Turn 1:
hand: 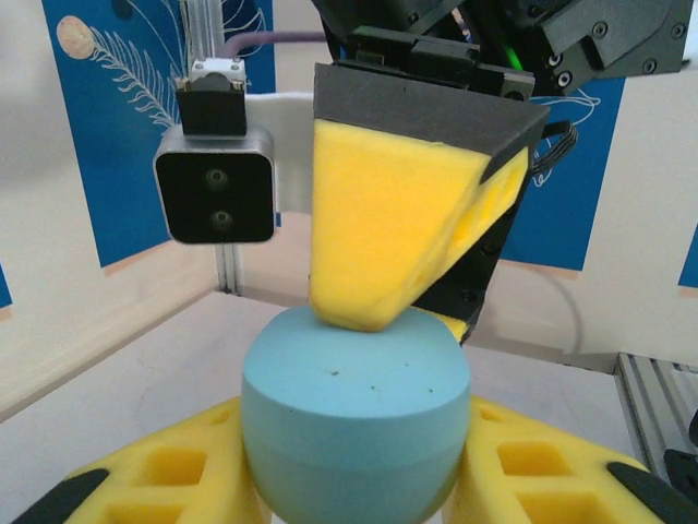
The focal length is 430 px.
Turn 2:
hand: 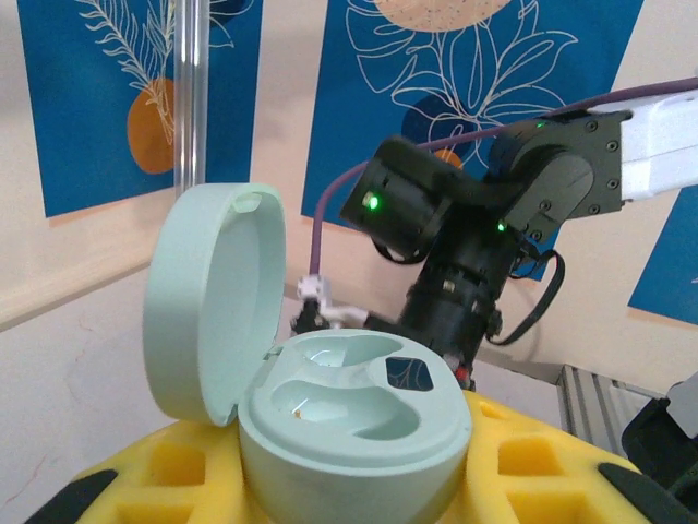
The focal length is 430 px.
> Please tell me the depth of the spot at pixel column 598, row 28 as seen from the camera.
about 54.7 cm
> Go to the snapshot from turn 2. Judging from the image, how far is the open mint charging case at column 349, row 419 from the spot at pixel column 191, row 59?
about 80.9 cm
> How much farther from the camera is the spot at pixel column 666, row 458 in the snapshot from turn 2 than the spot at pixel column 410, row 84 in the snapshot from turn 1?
23.8 cm
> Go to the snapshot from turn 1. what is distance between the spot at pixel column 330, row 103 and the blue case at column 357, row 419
about 6.5 cm
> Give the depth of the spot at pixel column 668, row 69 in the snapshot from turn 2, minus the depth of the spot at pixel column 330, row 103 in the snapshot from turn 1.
44.2 cm
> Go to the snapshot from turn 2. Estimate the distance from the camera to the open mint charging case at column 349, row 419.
about 7.1 cm
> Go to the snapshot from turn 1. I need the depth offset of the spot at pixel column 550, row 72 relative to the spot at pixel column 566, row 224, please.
about -45.8 cm
